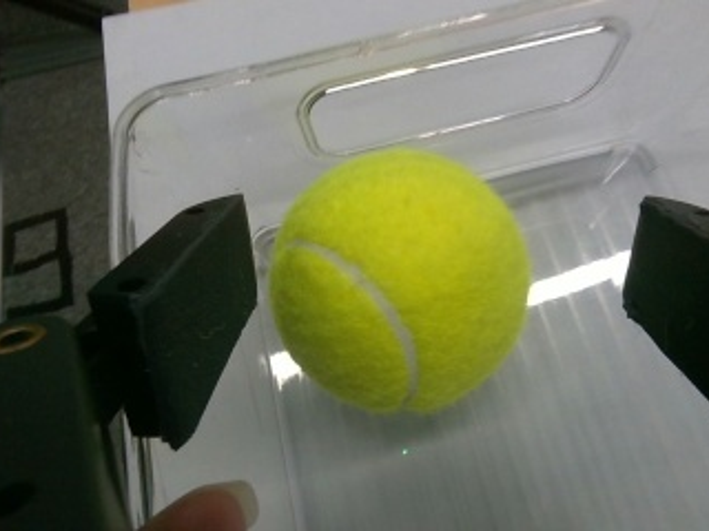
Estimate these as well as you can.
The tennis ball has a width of 5.9 cm.
